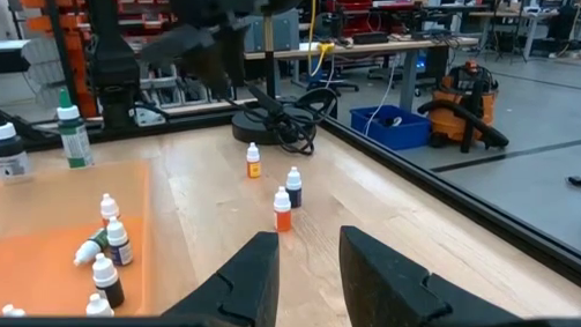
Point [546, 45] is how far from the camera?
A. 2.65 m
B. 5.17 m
B
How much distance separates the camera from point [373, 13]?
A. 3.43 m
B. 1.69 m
A
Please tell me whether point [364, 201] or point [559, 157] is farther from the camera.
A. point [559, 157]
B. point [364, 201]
A
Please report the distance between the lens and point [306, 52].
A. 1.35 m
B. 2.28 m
B
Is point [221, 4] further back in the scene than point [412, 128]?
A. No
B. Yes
A
